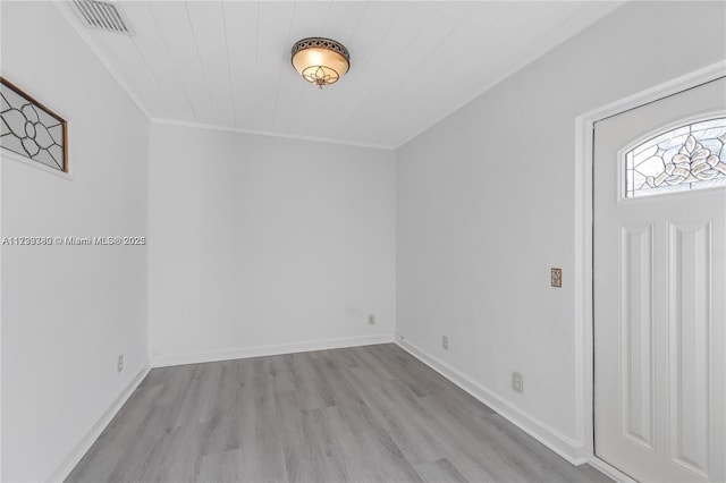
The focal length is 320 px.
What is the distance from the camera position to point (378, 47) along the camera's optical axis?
78.8 inches

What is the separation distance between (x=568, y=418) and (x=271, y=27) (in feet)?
9.47

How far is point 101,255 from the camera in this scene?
2.19 m

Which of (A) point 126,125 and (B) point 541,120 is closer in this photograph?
(B) point 541,120

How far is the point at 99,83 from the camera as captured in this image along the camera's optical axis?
2141mm

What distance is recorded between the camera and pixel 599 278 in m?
1.82

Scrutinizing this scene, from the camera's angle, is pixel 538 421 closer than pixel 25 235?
No

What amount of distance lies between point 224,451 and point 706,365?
2540mm

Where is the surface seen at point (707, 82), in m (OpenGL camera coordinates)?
(1.50, 0.70, -1.38)

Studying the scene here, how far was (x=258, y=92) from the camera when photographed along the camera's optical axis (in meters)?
2.64

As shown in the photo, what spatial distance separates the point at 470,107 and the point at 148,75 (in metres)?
2.56

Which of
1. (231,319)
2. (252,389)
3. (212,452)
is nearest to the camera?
(212,452)

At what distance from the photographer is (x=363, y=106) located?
9.54ft

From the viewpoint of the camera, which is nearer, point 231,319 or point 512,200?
point 512,200

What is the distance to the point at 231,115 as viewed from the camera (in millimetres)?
3113

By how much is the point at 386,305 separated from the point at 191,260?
7.68 ft

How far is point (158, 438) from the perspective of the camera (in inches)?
81.6

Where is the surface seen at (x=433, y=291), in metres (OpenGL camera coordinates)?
(0.73, -0.52, -3.27)

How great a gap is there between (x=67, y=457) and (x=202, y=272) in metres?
1.87

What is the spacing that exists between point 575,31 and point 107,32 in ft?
8.94

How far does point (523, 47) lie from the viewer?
78.7 inches

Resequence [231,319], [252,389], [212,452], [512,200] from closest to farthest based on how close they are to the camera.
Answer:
[212,452] → [512,200] → [252,389] → [231,319]

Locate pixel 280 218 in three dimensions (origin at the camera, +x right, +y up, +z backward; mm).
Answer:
(-958, 271, -3682)
